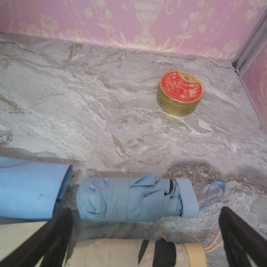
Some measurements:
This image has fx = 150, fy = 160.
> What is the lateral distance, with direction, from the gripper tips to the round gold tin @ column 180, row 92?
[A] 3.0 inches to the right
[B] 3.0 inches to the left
[A] 3.0 inches to the right
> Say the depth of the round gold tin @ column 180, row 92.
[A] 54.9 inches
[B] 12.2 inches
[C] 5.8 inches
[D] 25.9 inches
[B] 12.2 inches
